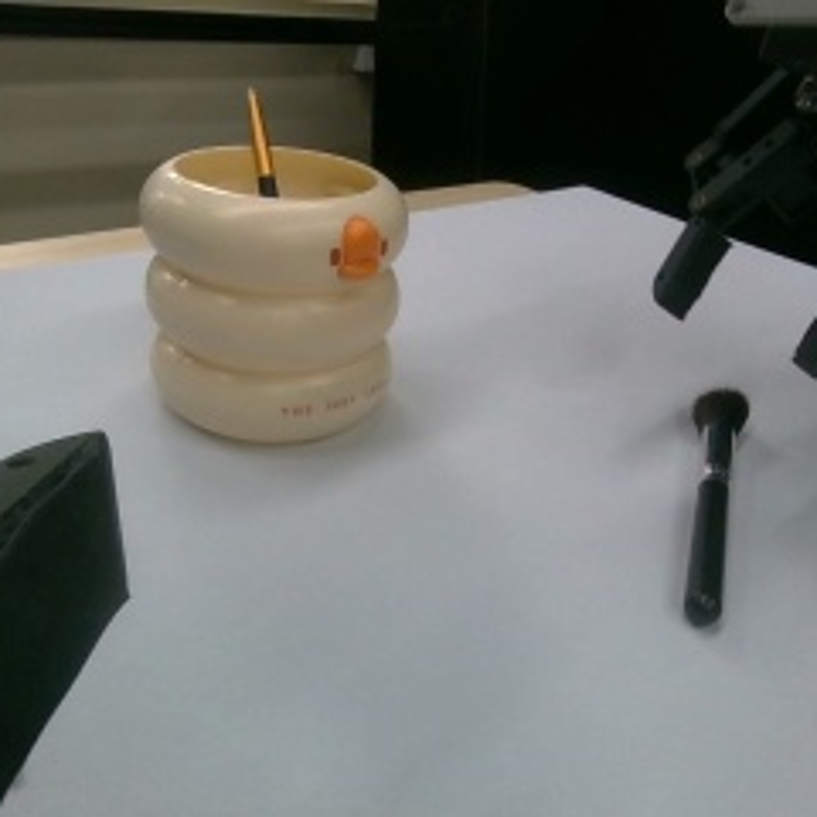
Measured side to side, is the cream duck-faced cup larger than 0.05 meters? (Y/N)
Y.
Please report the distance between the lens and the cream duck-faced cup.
Approx. 0.255 meters.
